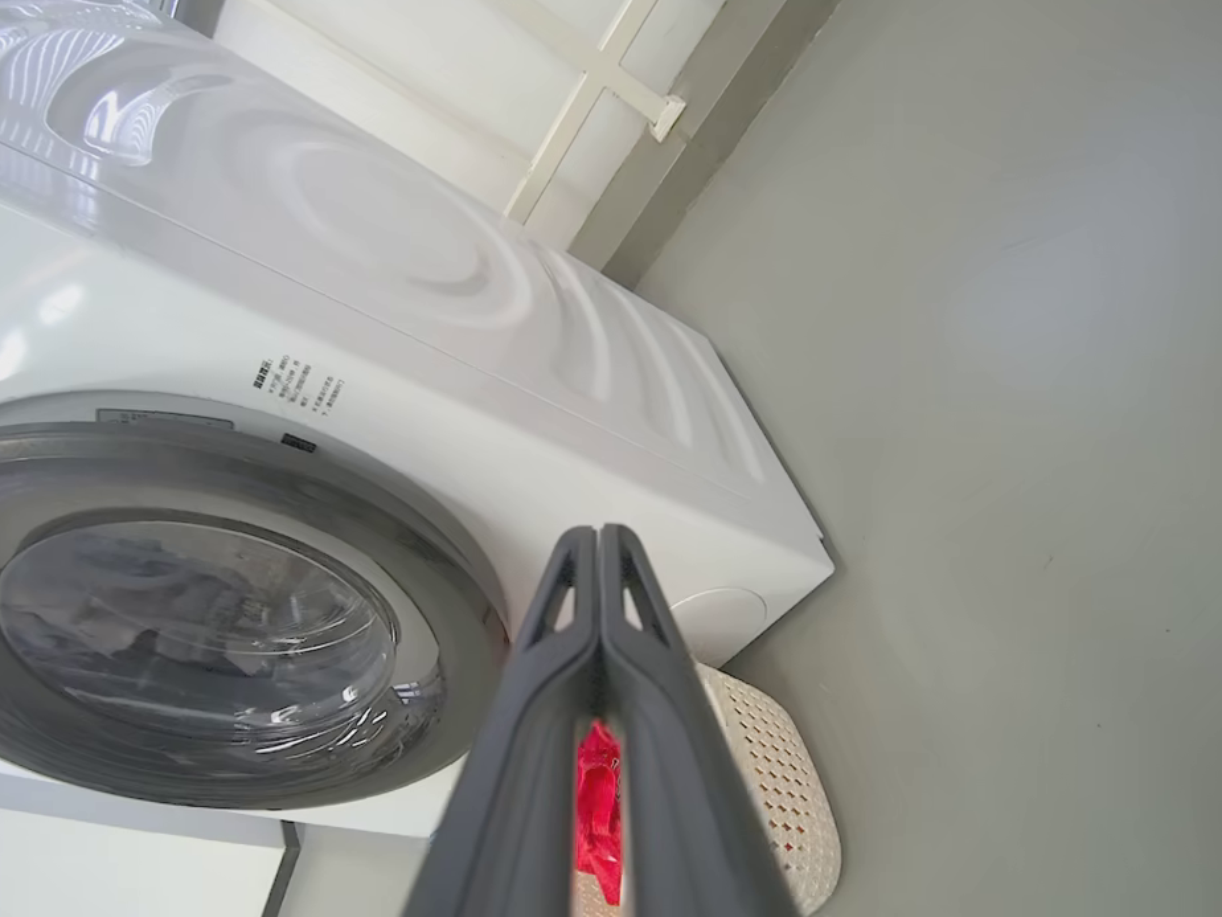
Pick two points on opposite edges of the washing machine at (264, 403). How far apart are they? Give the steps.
Actual size ≈ 75.1 cm
Endpoints: (211, 806), (305, 99)
Size in pixels = √((305 - 211)² + (806 - 99)²) = 713 px
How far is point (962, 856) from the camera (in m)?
0.447
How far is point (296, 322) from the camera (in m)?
0.407
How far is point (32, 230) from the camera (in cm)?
34.4
